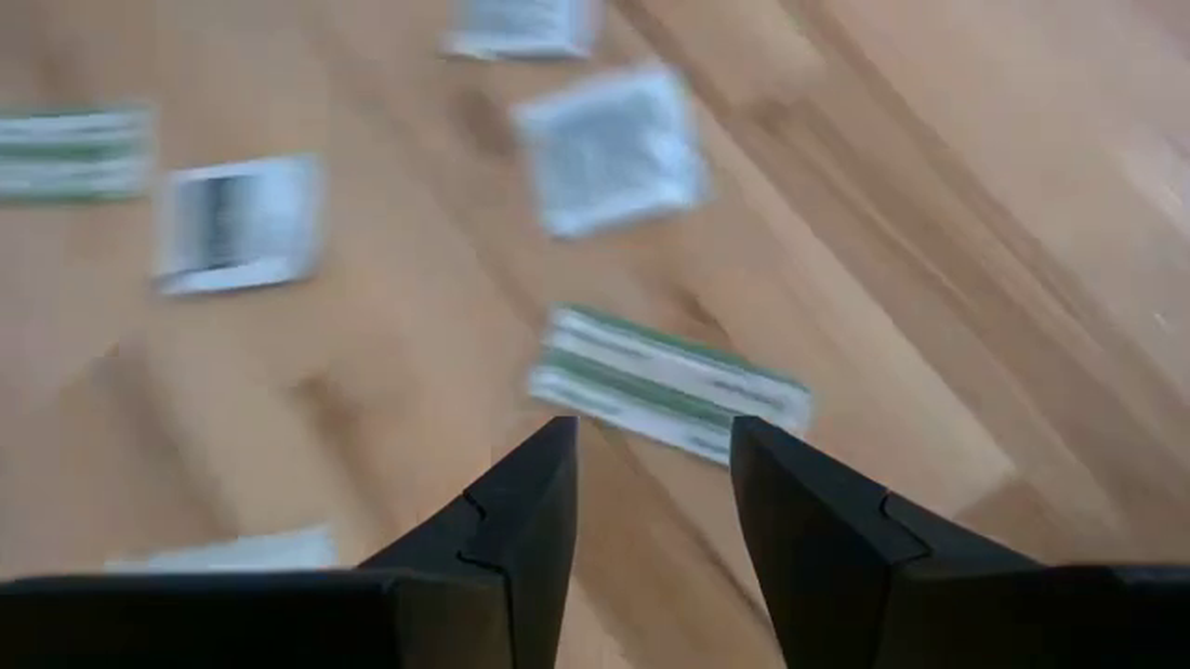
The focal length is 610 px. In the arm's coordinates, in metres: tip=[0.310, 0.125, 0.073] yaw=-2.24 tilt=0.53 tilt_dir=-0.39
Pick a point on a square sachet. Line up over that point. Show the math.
Square sachet: at (610, 151)
Going straight down, the gripper lands at: (683, 432)
Gap right in the picture ≈ -0.025 m
Gap up in the picture ≈ 0.100 m
Picture right, in the arm's axes = (cos(yaw), sin(yaw)) = (cos(-2.24), sin(-2.24)) = (-0.620, -0.784)
Picture up, in the arm's axes = (-sin(yaw), cos(yaw)) = (0.784, -0.620)
Move = gap right × picture right + gap up × picture up = -0.025 × (-0.620, -0.784) + 0.100 × (0.784, -0.620) = (0.094, -0.042) m
Goal = tip + move = (0.310, 0.125) + (0.094, -0.042) = (0.404, 0.083) m
Length of the move = √(0.094² + (-0.042)²) = 0.103 m
Lined up already (within 0.02 m)? 0.103 ≥ 0.02, so no
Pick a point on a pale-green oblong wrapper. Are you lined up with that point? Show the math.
Pale-green oblong wrapper: at (668, 383)
Going straight down, the gripper lands at: (683, 432)
Gap right in the picture ≈ -0.005 m
Gap up in the picture ≈ 0.016 m
Picture right, in the arm's axes = (cos(yaw), sin(yaw)) = (cos(-2.24), sin(-2.24)) = (-0.620, -0.784)
Picture up, in the arm's axes = (-sin(yaw), cos(yaw)) = (0.784, -0.620)
Move = gap right × picture right + gap up × picture up = -0.005 × (-0.620, -0.784) + 0.016 × (0.784, -0.620) = (0.016, -0.006) m
Goal = tip + move = (0.310, 0.125) + (0.016, -0.006) = (0.326, 0.119) m
Length of the move = √(0.016² + (-0.006)²) = 0.017 m
Lined up (within 0.02 m)? 0.017 < 0.02, so yes
